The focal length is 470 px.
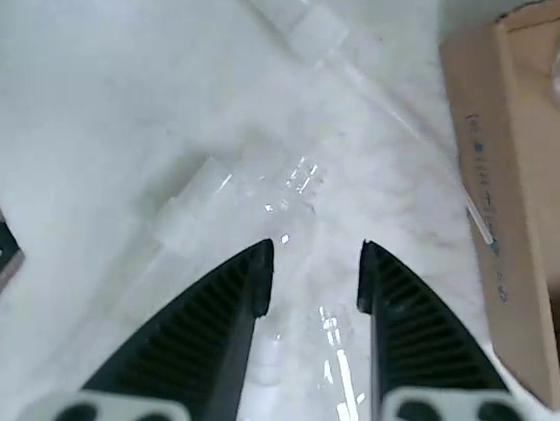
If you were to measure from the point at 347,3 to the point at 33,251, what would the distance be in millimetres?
194

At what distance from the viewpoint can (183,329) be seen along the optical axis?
0.10m

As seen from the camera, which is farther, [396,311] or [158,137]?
[158,137]

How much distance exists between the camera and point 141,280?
23.9 centimetres

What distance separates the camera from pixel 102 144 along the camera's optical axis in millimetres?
233

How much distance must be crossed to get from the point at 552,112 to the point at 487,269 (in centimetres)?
9.1

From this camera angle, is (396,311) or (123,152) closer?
(396,311)

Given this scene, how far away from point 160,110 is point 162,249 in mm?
68

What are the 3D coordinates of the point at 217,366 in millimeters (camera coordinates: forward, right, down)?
(94, -12, 31)

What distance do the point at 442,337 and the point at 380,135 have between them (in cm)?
15.6

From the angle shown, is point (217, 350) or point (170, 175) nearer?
point (217, 350)

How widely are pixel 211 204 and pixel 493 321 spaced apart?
0.521 ft

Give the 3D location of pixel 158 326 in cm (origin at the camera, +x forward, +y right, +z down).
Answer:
(10.2, -2.6, 2.5)

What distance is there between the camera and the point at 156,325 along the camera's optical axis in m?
0.10

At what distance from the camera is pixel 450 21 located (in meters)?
0.23

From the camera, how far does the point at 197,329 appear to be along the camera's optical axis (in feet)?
0.34

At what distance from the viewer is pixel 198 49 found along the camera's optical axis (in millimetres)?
230

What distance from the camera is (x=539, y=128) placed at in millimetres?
241

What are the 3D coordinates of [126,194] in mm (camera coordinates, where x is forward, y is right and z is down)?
(235, -74, -8)

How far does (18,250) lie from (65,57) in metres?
0.10

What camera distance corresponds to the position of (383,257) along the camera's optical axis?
0.13 meters
